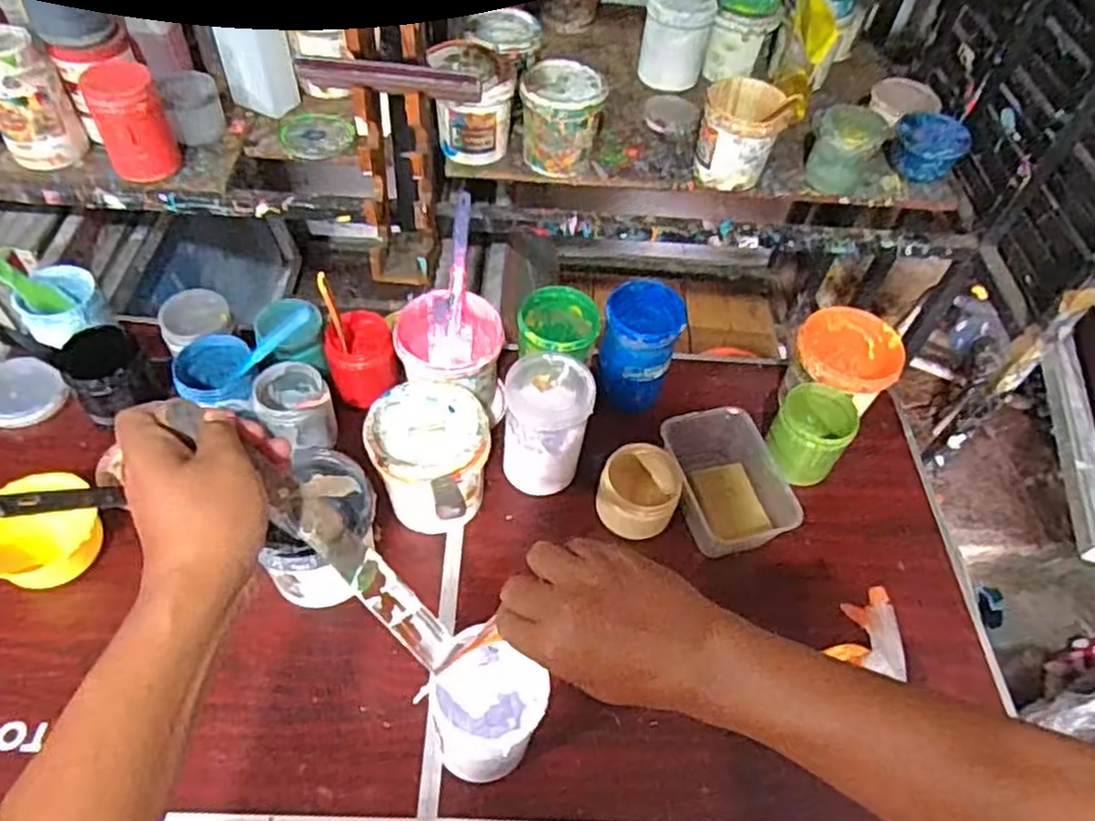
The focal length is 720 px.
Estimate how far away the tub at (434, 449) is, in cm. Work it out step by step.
Edge pixels: (426, 380), (426, 534)
Actual size: about 17.3 cm
Size in pixels = 534 - 380 = 154 px
Depth = focal length * actual size / size in pixels = 720 * 17.3 / 154 = 80.9 cm
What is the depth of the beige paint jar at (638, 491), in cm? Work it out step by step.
Edge pixels: (638, 443), (638, 541)
Actual size: about 11.6 cm
Size in pixels = 541 - 443 = 98 px
Depth = focal length * actual size / size in pixels = 720 * 11.6 / 98 = 85.2 cm
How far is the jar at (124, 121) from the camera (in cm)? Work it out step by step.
Edge pixels: (106, 61), (157, 182)
Actual size: about 17.9 cm
Size in pixels = sqrt((157 - 106)^2 + (182 - 61)^2) = 131 px
Depth = focal length * actual size / size in pixels = 720 * 17.9 / 131 = 98.4 cm
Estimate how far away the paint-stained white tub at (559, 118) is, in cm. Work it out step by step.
Edge pixels: (563, 58), (563, 178)
Actual size: about 18.3 cm
Size in pixels = 178 - 58 = 120 px
Depth = focal length * actual size / size in pixels = 720 * 18.3 / 120 = 109.8 cm
